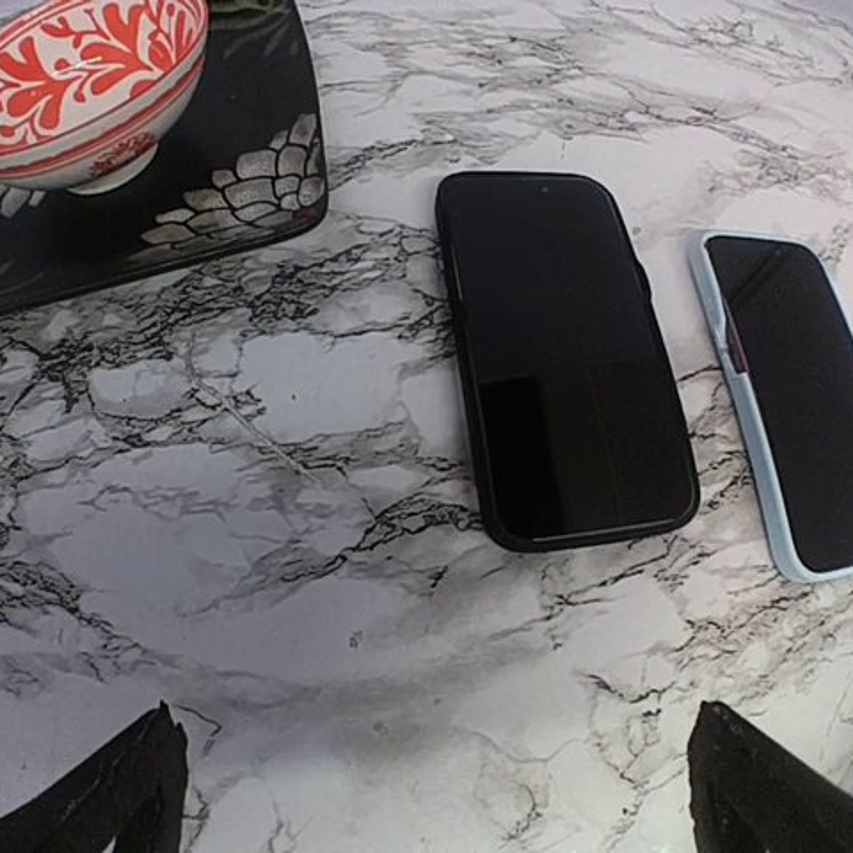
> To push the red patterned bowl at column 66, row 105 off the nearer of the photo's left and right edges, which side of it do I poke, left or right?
right
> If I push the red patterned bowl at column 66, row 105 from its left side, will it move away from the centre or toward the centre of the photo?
toward the centre
